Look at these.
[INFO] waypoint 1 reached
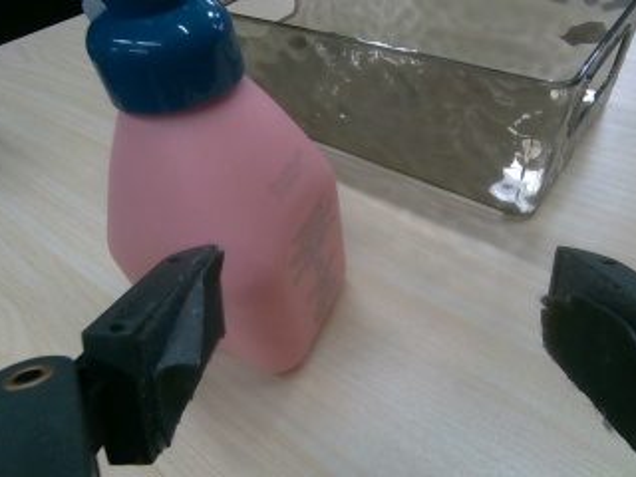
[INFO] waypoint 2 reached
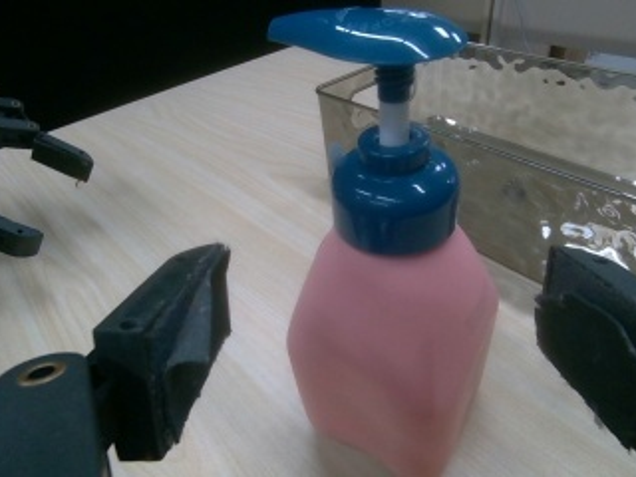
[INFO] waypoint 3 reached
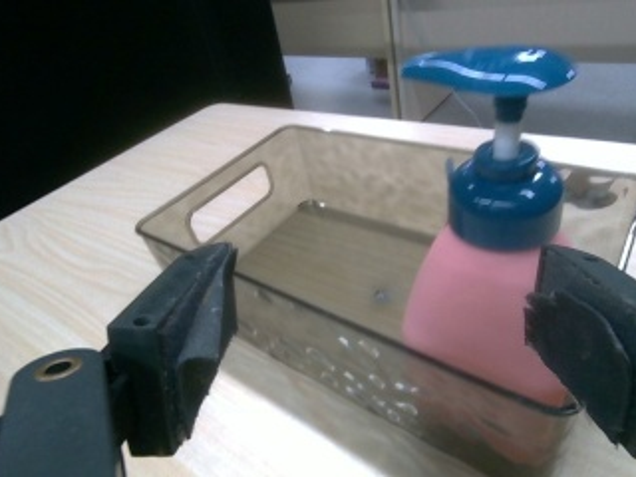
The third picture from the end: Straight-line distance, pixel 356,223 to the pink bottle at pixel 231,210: 4.8 in.
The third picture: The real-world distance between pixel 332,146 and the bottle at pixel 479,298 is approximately 8.8 in.
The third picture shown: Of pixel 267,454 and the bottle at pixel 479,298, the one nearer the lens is the bottle at pixel 479,298.
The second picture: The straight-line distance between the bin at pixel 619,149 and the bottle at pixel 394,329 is 11.5 in.
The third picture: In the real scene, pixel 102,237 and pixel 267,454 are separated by 11.8 in, point to point.
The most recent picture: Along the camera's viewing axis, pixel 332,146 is 13.5 in out.
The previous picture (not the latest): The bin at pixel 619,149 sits 12.3 in from the camera.
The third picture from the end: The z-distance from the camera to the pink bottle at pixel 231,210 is 4.9 in.
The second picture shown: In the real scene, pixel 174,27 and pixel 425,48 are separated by 43.8 in, point to point.
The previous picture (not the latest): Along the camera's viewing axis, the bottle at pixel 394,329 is 5.0 in out.
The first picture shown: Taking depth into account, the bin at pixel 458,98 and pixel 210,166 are 5.1 in apart.
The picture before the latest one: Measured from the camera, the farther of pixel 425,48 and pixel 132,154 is pixel 132,154.
